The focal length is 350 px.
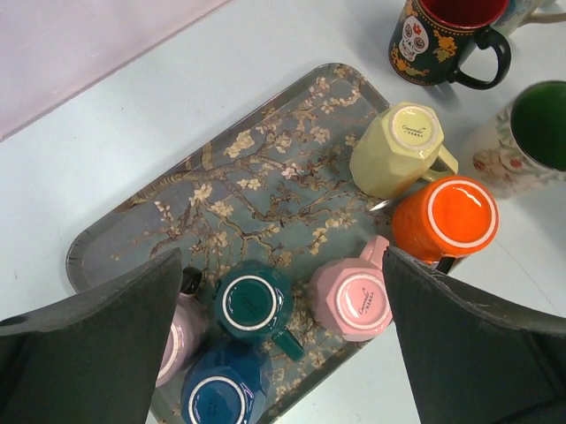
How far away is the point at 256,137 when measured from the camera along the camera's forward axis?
1.491 ft

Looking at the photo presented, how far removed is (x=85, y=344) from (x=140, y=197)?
0.378 metres

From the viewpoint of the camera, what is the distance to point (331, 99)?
1.534 feet

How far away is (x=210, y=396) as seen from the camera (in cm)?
28.6

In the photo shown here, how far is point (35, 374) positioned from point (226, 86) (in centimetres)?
46.3

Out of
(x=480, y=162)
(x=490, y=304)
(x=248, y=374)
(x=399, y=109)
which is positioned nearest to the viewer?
(x=490, y=304)

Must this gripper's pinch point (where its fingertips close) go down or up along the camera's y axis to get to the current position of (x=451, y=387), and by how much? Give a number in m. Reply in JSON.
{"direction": "down", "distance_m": 0.027}

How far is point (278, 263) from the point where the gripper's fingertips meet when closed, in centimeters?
27.2

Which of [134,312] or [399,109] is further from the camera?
[399,109]

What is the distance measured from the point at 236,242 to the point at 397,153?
0.696ft

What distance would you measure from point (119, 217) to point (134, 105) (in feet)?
0.521

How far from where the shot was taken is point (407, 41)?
42.6 centimetres

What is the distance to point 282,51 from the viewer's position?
48.6 cm

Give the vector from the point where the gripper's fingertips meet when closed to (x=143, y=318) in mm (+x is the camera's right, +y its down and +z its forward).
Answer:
(-44, 16, -40)

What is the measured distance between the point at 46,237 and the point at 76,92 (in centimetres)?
20.3

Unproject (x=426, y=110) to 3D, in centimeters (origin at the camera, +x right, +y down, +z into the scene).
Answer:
(14.0, -10.4, 34.3)

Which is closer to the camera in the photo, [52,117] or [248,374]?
[248,374]

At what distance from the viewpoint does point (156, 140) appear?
45.9cm

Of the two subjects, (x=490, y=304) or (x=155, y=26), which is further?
(x=155, y=26)

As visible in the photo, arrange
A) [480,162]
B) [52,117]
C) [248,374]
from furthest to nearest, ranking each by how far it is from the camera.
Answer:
[52,117] > [480,162] > [248,374]

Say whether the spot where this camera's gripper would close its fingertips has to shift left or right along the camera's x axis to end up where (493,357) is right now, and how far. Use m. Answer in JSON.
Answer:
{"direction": "right", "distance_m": 0.045}

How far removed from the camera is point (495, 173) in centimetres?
39.5

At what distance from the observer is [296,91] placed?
465mm

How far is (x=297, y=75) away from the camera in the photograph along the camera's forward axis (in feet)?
1.570

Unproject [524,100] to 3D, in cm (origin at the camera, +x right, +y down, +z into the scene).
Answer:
(24.3, -11.6, 34.8)

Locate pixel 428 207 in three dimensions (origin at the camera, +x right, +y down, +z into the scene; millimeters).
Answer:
(143, -7, 346)

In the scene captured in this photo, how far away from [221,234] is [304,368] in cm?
18.5
